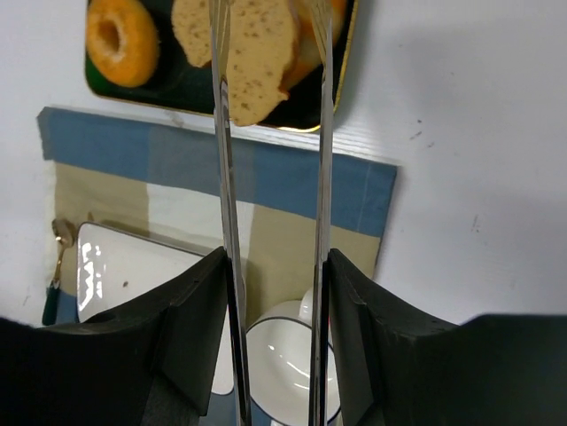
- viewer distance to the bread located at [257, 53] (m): 0.28
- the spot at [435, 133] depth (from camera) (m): 0.28
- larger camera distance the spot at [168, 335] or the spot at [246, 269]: spot at [246, 269]
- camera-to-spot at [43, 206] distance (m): 0.51
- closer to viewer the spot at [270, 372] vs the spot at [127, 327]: spot at [127, 327]
